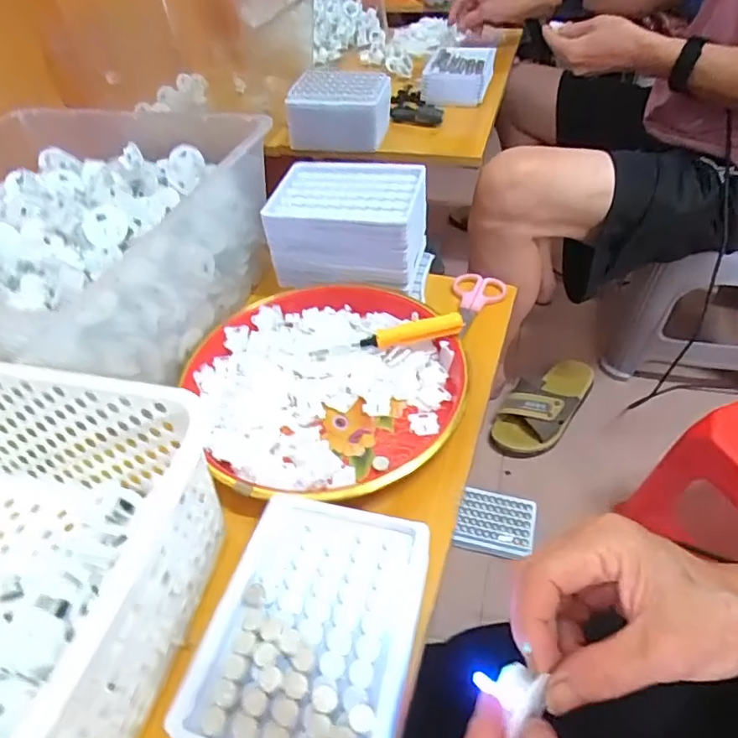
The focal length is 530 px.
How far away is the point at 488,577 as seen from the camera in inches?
32.00

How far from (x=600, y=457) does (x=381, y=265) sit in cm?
66.6

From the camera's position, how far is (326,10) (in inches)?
37.57

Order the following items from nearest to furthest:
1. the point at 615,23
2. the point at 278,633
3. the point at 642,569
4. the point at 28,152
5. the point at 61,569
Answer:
the point at 642,569, the point at 278,633, the point at 61,569, the point at 28,152, the point at 615,23

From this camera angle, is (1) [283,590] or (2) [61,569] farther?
(2) [61,569]

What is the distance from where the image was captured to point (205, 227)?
0.445 metres

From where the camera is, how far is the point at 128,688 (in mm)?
255

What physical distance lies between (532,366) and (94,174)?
91.7 cm

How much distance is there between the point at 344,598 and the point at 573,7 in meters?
1.149

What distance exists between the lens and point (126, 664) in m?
0.257

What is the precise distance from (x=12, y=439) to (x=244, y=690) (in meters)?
0.237

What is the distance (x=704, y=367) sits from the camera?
0.999 metres

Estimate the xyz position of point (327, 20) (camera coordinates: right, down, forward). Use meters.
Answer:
(-0.074, -0.619, 0.949)

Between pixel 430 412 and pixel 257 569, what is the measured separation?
175 millimetres

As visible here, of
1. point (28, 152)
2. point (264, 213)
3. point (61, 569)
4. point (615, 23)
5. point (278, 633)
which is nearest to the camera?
point (278, 633)

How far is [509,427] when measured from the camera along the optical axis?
38.53 inches

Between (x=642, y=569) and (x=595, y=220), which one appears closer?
(x=642, y=569)

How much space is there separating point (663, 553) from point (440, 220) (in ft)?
4.658

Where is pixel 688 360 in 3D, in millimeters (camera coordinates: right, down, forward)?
(593, -16, 991)

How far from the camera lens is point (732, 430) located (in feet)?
2.100

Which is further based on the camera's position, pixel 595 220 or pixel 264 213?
pixel 595 220

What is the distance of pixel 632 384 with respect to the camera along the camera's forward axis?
106.7cm

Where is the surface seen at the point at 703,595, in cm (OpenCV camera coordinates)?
(14.3, 9.7, 22.9)
